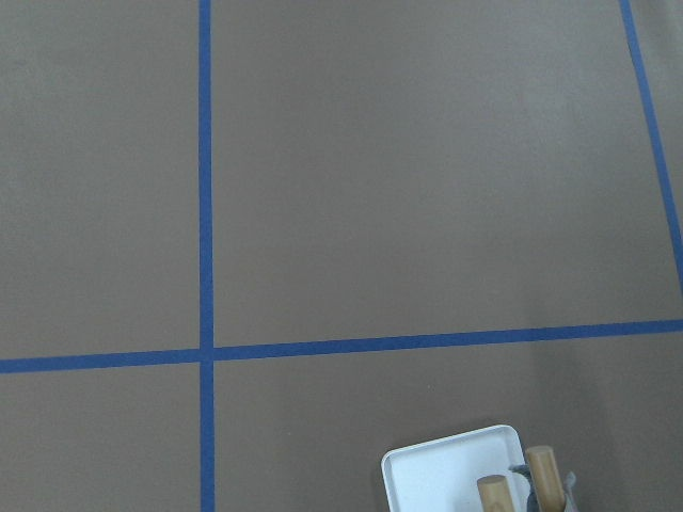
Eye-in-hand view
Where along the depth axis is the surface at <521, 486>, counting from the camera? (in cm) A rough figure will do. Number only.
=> 37
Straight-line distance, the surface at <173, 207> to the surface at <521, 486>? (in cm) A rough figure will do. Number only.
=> 34
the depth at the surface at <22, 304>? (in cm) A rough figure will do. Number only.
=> 37
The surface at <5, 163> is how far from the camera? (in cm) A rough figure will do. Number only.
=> 39
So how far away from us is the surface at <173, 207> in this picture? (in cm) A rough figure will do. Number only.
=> 39
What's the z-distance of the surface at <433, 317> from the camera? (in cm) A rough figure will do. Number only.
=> 39
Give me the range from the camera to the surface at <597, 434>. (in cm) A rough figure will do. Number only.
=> 39
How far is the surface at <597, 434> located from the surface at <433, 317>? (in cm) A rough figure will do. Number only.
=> 16
